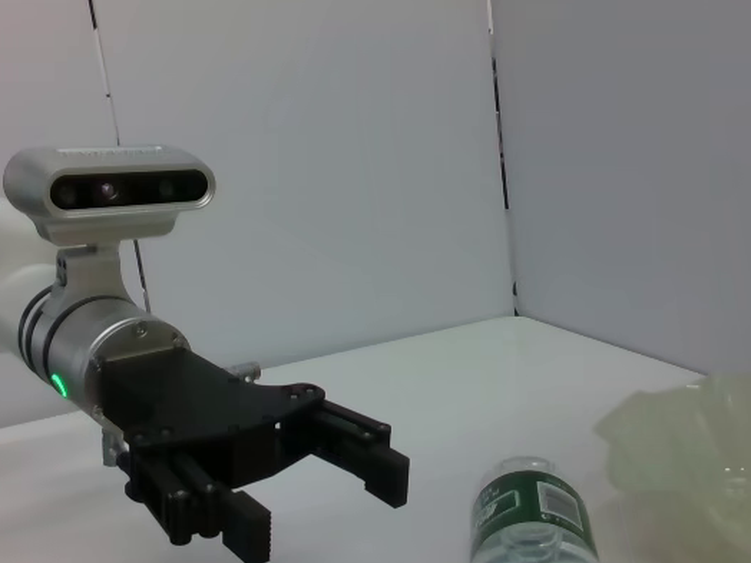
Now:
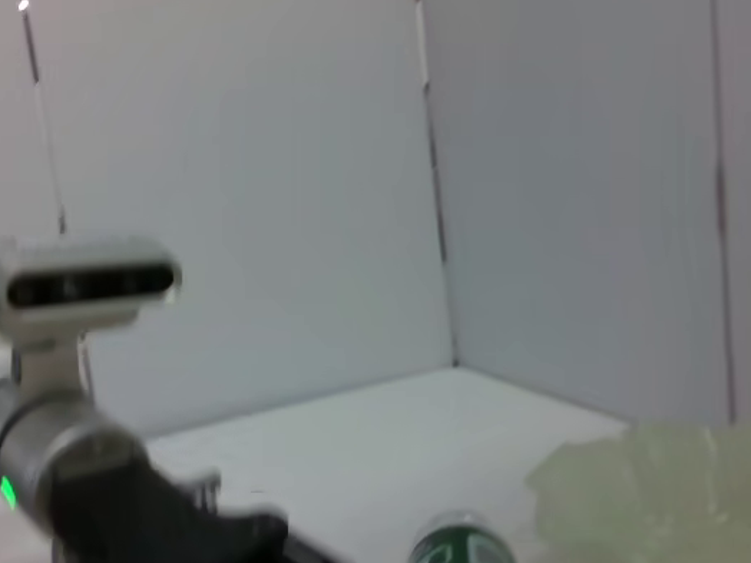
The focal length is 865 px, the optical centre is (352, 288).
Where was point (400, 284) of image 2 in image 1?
[462, 232]
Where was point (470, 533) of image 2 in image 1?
[539, 480]
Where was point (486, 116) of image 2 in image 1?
[554, 55]
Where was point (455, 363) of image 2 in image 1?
[515, 312]
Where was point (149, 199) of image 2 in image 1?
[208, 146]
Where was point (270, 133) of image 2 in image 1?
[329, 77]
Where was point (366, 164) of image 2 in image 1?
[427, 108]
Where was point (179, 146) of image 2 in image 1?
[238, 91]
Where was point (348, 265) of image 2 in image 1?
[409, 213]
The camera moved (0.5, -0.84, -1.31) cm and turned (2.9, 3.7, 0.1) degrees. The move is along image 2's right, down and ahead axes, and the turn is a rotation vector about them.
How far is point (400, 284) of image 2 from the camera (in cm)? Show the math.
In image 1: (462, 232)
Lens distortion: small
Corrected for the turn = (462, 232) rotated by (-2.9, -3.7, -0.1) degrees = (405, 276)
Parallax in y = 276 − 284 = -8 px, too small to triangulate
Depth ≈ 98.0 cm
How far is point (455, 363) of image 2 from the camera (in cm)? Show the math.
In image 1: (515, 312)
Lens distortion: small
Corrected for the turn = (515, 312) rotated by (-2.9, -3.7, -0.1) degrees = (458, 355)
Parallax in y = 355 − 363 = -8 px, too small to triangulate
Depth ≈ 101.6 cm
